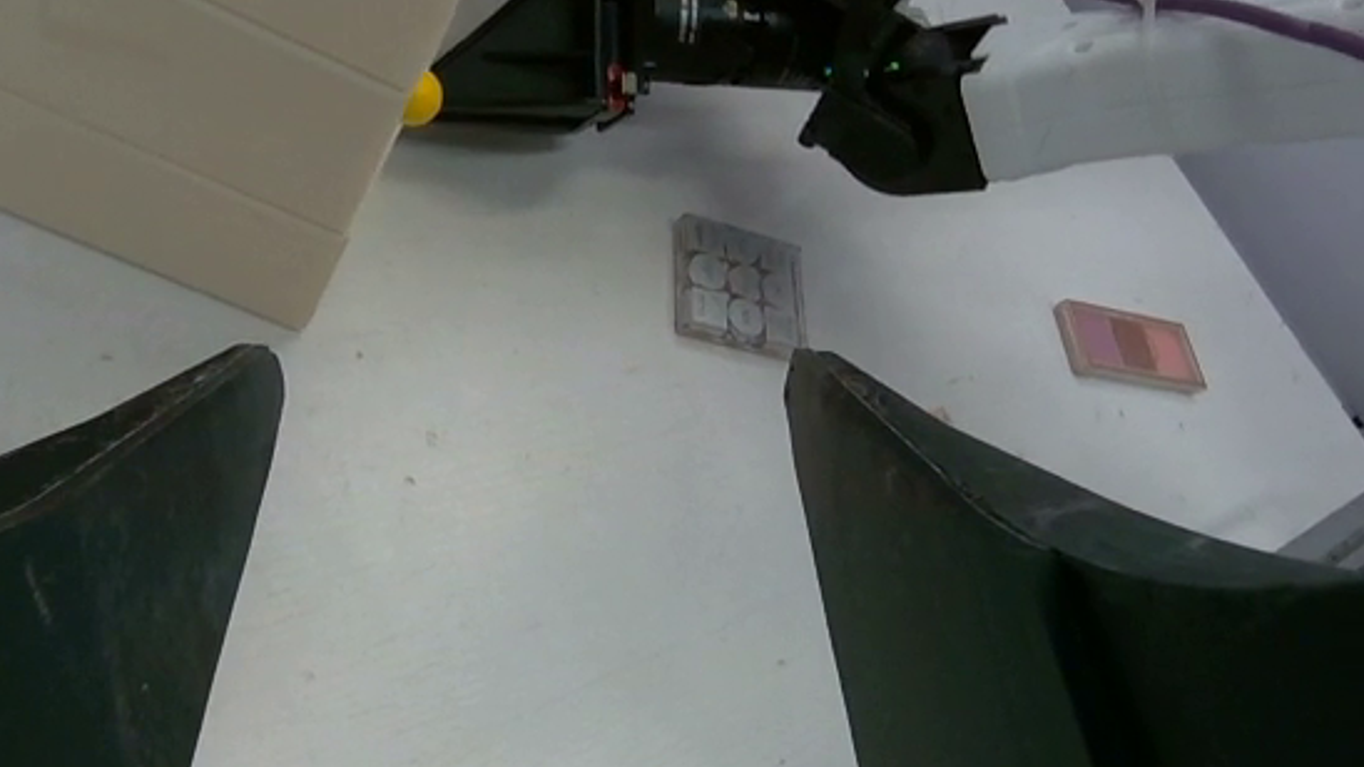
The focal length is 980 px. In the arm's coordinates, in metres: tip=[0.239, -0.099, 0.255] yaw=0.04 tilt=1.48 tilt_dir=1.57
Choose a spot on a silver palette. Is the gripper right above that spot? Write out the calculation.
Silver palette: pixel (738, 280)
Spot straight below the gripper: (265, 663)
Error right in the image ≈ 0.195 m
Error up in the image ≈ 0.194 m
Image right, in the arm's axes = (cos(yaw), sin(yaw)) = (cos(0.04), sin(0.04)) = (0.999, 0.040)
Image up, in the arm's axes = (-sin(yaw), cos(yaw)) = (-0.040, 0.999)
Move = error right × image right + error up × image up = 0.195 × (0.999, 0.040) + 0.194 × (-0.040, 0.999) = (0.187, 0.202) m
New position = tip + move = (0.239, -0.099) + (0.187, 0.202) = (0.426, 0.103) m
Distance to move = √(0.187² + 0.202²) = 0.275 m
Lined up (within 0.02 m)? 0.275 ≥ 0.02, so no
